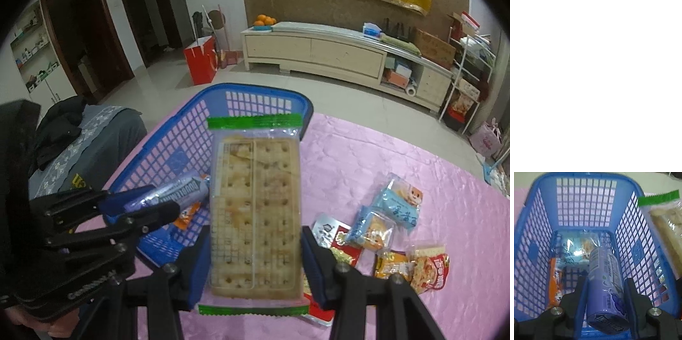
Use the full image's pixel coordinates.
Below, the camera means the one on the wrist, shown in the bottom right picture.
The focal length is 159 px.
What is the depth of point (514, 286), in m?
0.134
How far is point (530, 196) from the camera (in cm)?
20.4
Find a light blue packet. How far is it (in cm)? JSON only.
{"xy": [576, 251], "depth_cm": 25.4}
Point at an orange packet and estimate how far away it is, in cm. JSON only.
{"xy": [555, 286], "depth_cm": 22.2}
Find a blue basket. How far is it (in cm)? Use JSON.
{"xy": [587, 177], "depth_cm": 24.9}
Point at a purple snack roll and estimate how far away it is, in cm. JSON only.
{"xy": [606, 294], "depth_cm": 8.8}
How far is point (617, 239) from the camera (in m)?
0.312
